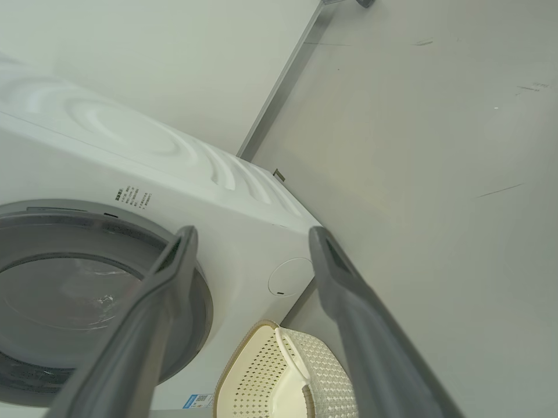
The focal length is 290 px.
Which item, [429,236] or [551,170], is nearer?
[551,170]

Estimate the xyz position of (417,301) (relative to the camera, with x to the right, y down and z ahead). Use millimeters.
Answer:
(209, 141, 454)

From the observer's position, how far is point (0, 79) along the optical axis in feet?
1.252

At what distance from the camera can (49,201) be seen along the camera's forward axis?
0.333 meters

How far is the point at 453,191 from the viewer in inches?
18.67

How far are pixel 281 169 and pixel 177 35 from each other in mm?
460

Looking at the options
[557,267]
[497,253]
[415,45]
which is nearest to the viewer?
[557,267]

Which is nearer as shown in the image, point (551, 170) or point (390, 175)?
point (551, 170)

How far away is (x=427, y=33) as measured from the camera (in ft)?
2.065

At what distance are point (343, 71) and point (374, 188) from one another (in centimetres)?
39.3

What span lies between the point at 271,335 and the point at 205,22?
0.809 meters

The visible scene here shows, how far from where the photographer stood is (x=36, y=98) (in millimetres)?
392

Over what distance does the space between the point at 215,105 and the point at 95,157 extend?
24.24 inches

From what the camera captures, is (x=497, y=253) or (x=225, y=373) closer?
(x=497, y=253)

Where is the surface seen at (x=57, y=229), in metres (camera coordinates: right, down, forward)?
(-0.280, 0.024, 0.327)

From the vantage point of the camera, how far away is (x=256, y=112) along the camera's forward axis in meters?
0.966

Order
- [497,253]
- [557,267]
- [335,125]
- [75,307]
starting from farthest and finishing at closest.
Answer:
[335,125]
[75,307]
[497,253]
[557,267]

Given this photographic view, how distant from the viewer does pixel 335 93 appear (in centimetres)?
81.2

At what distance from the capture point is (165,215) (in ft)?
1.319

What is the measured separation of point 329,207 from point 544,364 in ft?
1.416

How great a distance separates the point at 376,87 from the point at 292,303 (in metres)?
0.518

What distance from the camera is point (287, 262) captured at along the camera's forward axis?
0.540 meters

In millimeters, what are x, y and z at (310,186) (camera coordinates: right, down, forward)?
(78, -58, 758)
